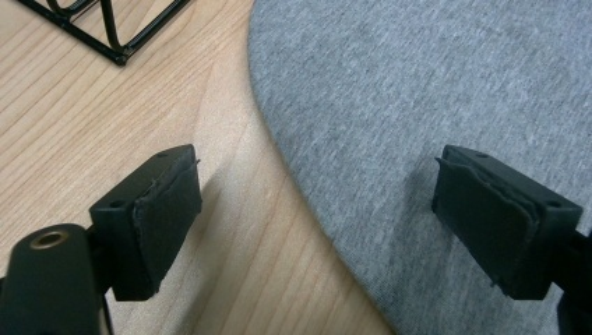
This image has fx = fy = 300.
The estimated depth of the point at (358, 296) from the camera is 0.09 m.
The estimated depth of the point at (405, 97) from the camera is 0.12 m.
The estimated depth of the point at (145, 233) from the camera is 0.06 m.
The estimated depth of the point at (423, 180) from the camera is 0.11 m.
The estimated depth of the point at (418, 24) from the camera is 0.13 m.
